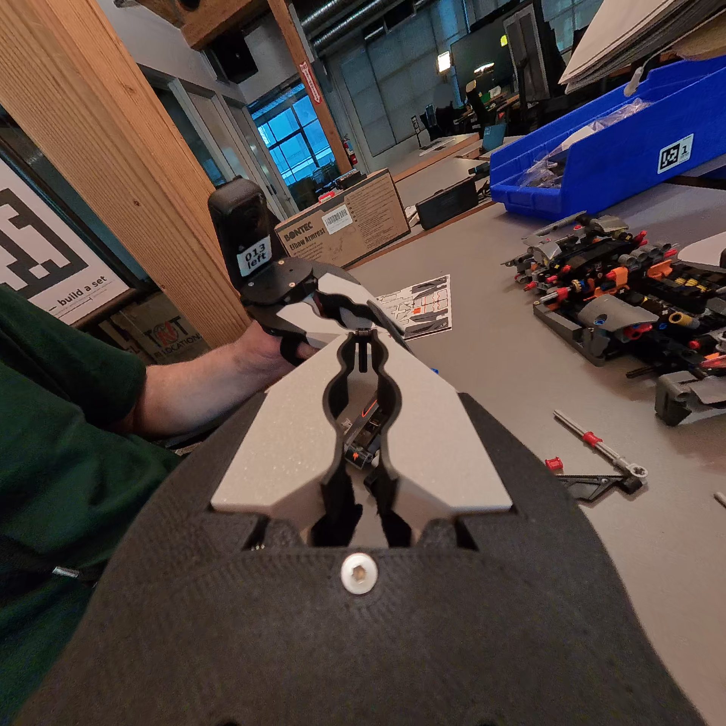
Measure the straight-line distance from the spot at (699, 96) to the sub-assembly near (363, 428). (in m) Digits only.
0.547
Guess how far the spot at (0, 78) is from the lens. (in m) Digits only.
0.481
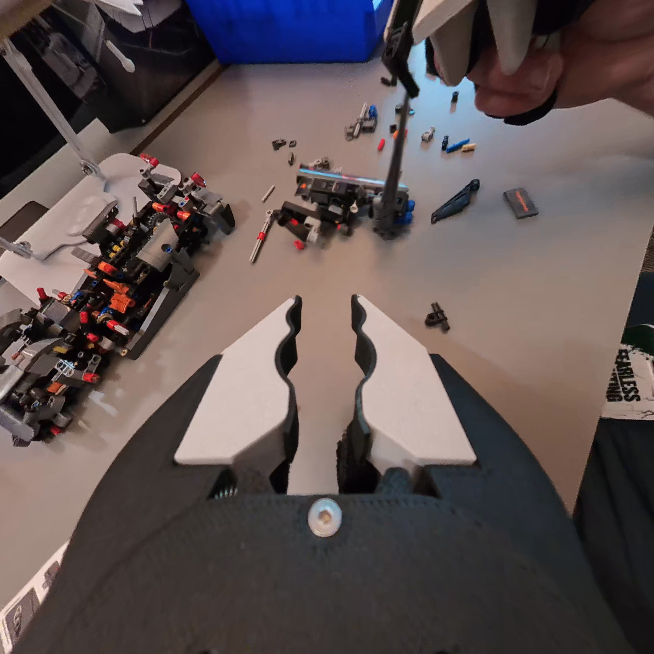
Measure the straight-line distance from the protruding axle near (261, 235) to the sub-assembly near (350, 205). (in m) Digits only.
0.094
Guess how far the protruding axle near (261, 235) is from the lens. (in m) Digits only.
0.278
